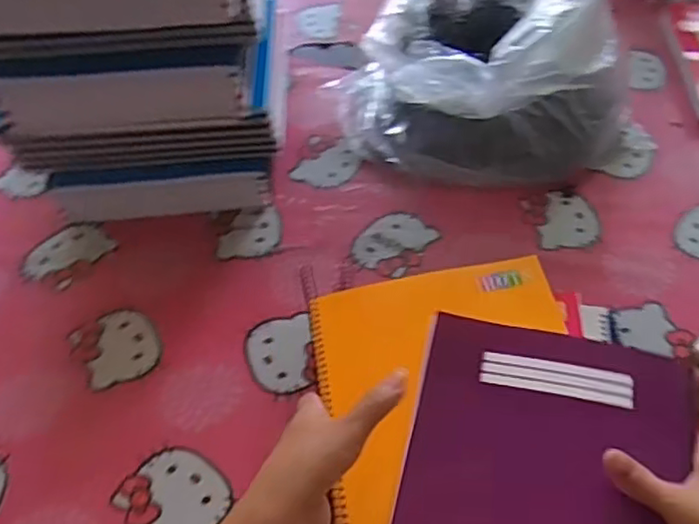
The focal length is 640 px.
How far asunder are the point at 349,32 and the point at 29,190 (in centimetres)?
43.5

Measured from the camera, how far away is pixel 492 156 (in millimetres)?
660

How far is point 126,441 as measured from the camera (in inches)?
21.05

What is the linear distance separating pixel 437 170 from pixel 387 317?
22.9cm

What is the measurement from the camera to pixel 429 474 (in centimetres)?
43.0

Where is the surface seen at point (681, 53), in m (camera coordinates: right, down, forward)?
(0.415, -0.261, 0.777)

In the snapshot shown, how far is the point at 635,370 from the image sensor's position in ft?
1.521

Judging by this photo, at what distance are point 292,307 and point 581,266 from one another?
0.914 feet

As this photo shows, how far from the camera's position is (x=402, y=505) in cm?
41.9

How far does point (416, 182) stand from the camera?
68.4 cm

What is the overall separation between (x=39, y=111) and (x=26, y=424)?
27.4cm

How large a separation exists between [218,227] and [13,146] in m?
0.192

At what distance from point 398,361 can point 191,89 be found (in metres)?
0.323

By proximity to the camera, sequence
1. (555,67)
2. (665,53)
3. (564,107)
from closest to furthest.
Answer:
1. (555,67)
2. (564,107)
3. (665,53)

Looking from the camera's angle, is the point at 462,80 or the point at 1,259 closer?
the point at 462,80

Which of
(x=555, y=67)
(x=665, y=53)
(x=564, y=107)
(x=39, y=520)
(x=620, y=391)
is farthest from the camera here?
(x=665, y=53)

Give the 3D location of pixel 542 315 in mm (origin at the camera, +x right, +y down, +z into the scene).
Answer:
(159, 44, 506)

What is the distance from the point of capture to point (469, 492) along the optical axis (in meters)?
0.421

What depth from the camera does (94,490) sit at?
1.676ft

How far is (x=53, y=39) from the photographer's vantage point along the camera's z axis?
1.845 feet

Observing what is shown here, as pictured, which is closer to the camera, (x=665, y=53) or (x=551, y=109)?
(x=551, y=109)

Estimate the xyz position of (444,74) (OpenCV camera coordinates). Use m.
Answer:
(0.091, -0.174, 0.601)

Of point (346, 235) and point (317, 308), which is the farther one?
point (346, 235)
